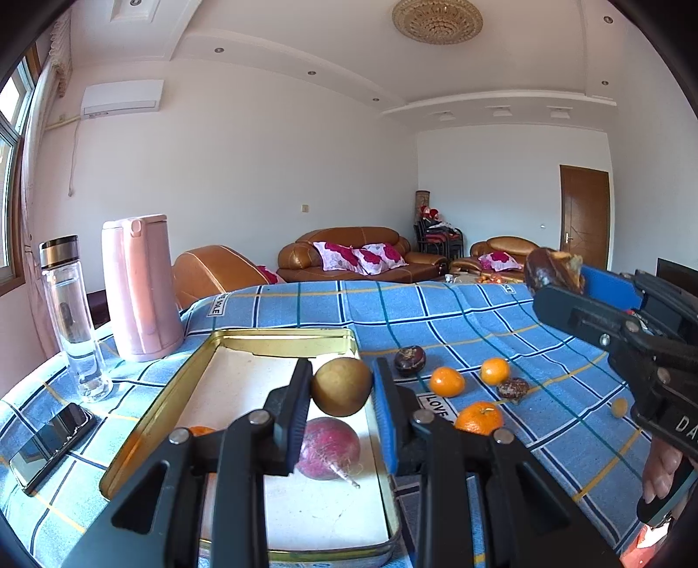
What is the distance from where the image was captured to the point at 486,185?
359.2 cm

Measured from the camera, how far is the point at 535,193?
306.6cm

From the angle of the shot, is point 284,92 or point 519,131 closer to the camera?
point 284,92

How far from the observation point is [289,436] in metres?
0.07

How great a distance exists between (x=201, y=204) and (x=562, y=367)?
265.0 cm

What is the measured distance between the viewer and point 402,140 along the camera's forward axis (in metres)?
3.94

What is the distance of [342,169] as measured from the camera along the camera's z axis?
319.5 centimetres

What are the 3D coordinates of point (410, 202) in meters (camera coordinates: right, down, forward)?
(1.216, -1.696, 4.354)

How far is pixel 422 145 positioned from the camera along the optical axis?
4.18 metres

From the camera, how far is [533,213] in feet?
10.39

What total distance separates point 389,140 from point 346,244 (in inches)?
85.17

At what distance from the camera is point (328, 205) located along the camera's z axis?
316.7 cm

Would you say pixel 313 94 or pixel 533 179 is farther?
pixel 533 179

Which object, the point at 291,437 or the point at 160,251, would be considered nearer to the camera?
the point at 291,437

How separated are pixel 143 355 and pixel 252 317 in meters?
0.21

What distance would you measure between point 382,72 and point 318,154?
1409mm

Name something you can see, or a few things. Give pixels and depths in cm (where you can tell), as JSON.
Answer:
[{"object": "purple-red passion fruit", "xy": [330, 448], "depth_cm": 16.1}, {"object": "phone", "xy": [53, 439]}, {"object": "gold-rimmed tin tray", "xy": [279, 339], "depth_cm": 35.9}, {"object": "pink kettle", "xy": [140, 289], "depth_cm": 27.9}, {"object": "glass bottle", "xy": [74, 319]}, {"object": "round brown-yellow fruit", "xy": [343, 387], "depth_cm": 10.3}]

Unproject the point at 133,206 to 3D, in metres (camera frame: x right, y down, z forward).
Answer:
(-1.783, -0.790, 1.676)
